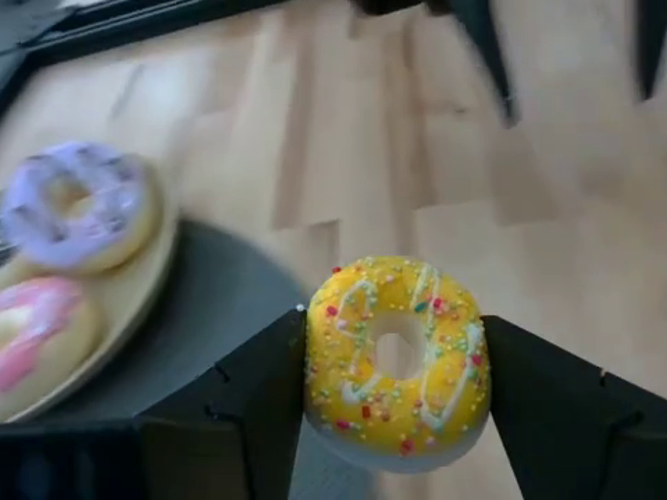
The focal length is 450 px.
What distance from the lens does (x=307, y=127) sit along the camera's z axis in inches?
12.54

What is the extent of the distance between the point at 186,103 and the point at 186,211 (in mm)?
128

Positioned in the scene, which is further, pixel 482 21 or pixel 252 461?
pixel 482 21

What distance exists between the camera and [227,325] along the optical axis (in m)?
0.24

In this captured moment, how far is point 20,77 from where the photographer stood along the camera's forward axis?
496 mm

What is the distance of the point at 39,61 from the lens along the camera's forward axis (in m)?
0.51

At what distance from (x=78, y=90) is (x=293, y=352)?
0.48 meters

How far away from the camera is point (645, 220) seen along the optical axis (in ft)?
0.67

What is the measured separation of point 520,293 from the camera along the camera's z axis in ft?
0.67

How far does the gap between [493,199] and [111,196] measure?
0.22 meters

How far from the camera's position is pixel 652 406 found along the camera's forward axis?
0.202 ft

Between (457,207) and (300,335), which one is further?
(457,207)

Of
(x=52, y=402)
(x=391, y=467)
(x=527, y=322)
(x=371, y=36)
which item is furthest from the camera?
(x=371, y=36)

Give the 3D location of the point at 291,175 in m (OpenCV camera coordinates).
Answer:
(-0.027, -0.048, 0.295)

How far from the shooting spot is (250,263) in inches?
10.24

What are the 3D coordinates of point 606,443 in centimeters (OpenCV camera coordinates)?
(3.9, 2.8, 6.1)

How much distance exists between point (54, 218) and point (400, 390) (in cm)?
25.5

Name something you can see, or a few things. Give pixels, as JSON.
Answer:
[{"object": "tiny yellow sprinkled donut", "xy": [396, 353]}]
